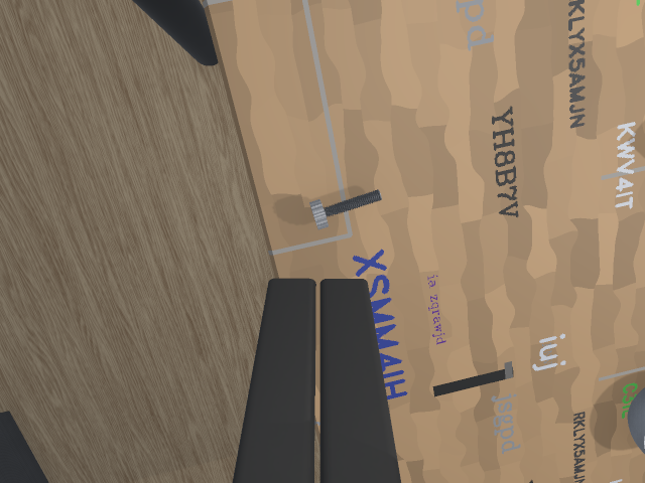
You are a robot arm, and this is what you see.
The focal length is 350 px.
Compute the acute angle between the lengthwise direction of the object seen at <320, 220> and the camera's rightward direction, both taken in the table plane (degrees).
~17°
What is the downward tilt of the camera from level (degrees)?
~74°
